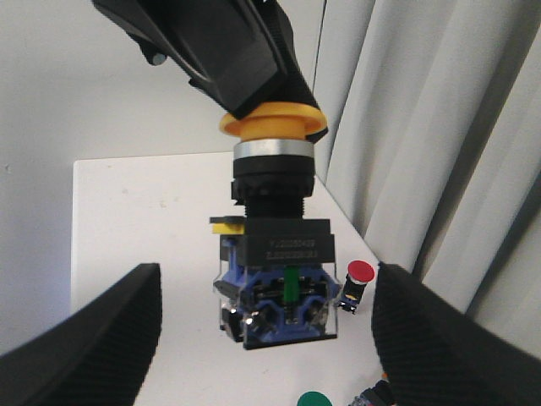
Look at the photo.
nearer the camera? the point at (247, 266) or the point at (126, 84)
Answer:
point at (247, 266)
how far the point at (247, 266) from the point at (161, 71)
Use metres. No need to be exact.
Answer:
0.71
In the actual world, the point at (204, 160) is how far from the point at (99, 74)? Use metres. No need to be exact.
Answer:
0.26
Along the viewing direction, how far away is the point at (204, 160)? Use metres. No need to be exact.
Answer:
0.89
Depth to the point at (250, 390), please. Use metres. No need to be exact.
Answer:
0.51
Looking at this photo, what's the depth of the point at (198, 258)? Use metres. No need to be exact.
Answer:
0.67
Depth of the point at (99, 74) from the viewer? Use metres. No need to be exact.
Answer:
0.73
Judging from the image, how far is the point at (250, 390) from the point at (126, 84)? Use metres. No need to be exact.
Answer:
0.55
